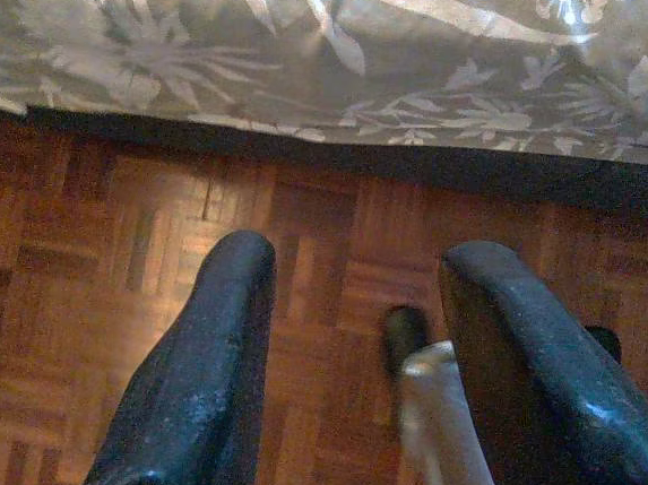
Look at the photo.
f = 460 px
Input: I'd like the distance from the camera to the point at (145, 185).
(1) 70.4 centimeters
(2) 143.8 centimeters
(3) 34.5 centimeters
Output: (1) 70.4 centimeters
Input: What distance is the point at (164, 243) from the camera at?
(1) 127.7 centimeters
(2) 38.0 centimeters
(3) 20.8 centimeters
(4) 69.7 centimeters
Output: (4) 69.7 centimeters
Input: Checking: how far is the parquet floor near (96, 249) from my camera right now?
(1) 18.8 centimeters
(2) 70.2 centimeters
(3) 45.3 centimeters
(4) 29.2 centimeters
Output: (2) 70.2 centimeters
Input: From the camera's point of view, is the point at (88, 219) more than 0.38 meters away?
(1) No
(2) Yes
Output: (2) Yes
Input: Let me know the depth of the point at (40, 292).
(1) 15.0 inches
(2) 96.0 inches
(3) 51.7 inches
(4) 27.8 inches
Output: (4) 27.8 inches
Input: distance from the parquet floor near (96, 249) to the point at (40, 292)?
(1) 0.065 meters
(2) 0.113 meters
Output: (2) 0.113 meters
